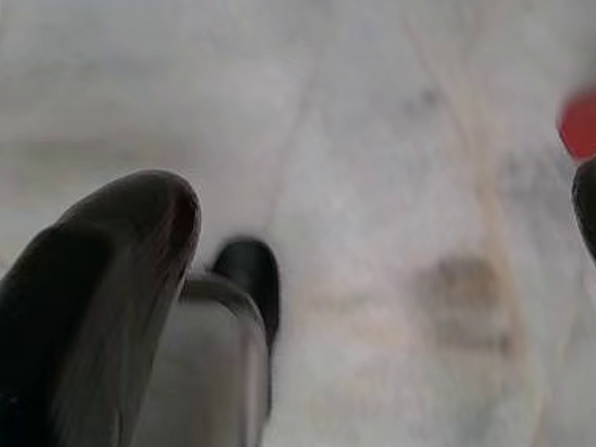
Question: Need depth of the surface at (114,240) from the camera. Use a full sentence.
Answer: The depth of the surface at (114,240) is 7.4 centimeters.

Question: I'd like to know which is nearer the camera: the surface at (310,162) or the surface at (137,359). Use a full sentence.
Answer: Of the surface at (310,162) and the surface at (137,359), nearest the camera position is the surface at (137,359).

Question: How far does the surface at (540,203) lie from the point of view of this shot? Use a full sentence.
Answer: In camera coordinates, the surface at (540,203) has a depth of 64.5 centimeters.

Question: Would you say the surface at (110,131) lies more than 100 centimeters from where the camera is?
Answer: no

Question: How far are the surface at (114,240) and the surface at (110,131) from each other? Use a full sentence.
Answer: Between the surface at (114,240) and the surface at (110,131), the distance is 60.8 centimeters.

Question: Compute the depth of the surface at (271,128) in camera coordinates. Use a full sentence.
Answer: Seen from the camera, the surface at (271,128) lies at a depth of 64.4 centimeters.

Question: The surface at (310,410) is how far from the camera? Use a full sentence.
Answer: Along the camera's viewing axis, the surface at (310,410) is 65.6 centimeters out.

